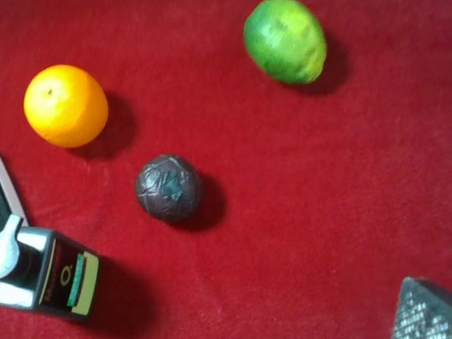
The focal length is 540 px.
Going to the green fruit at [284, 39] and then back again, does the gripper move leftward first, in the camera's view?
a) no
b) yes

a

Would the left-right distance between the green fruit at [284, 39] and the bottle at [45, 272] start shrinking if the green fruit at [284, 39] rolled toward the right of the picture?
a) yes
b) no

b

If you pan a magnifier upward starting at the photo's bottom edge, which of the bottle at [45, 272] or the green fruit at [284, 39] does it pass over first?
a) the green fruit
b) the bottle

b

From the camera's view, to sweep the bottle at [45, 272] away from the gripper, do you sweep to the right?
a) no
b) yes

a

